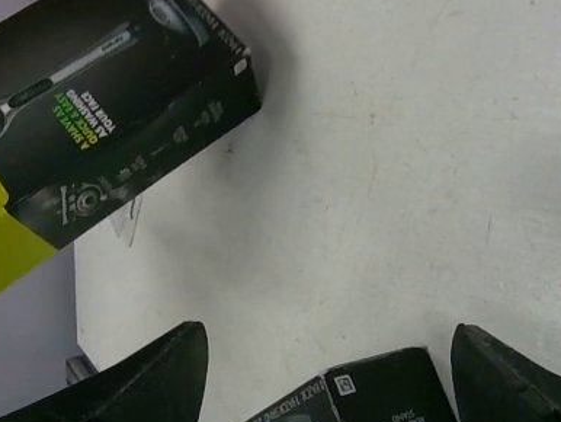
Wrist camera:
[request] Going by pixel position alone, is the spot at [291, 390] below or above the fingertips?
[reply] below
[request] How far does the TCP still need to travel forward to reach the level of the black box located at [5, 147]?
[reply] 118 millimeters
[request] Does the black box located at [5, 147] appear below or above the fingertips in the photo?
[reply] above
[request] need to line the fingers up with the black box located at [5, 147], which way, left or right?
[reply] left
